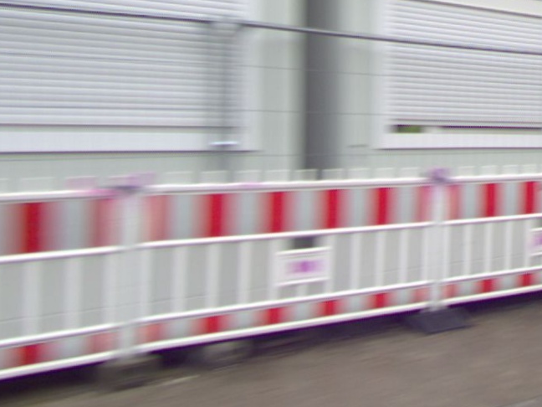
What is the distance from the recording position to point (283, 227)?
5.21 m

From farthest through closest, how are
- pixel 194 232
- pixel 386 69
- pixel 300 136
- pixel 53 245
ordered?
pixel 300 136 > pixel 386 69 > pixel 194 232 > pixel 53 245

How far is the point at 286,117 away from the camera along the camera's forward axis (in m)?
6.46

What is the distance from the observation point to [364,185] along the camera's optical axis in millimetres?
5479

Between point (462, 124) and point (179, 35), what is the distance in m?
2.35

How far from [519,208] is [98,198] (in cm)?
312

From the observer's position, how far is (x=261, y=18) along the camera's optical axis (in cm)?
533

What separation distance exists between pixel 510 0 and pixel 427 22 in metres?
0.91

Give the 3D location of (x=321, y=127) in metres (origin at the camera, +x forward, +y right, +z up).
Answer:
(6.02, 0.37, 0.52)

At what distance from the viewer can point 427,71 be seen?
6028 mm

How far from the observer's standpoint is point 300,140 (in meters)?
6.26

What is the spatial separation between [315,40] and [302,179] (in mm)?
995

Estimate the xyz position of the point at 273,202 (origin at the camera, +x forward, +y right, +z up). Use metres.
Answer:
(5.17, 0.03, 0.01)

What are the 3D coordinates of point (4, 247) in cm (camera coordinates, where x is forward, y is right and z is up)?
(450, -128, -19)

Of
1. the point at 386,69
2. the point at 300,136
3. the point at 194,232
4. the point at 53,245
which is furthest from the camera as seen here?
the point at 300,136

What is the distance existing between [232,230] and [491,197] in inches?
81.0

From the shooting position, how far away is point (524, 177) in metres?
6.13

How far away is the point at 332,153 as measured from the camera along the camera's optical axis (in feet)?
18.9

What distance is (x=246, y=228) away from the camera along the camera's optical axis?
5.11m

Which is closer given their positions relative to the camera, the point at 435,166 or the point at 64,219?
the point at 64,219

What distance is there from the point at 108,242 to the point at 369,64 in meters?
2.15
